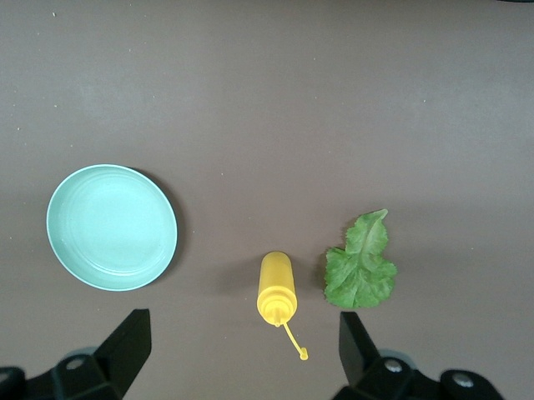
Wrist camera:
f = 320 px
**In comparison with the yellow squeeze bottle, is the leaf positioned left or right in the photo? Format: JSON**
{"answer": "right"}

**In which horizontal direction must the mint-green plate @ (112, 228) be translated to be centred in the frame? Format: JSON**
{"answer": "right"}

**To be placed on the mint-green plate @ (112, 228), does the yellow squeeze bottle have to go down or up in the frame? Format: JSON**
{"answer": "up"}

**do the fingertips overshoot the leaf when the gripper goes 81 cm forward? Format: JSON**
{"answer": true}

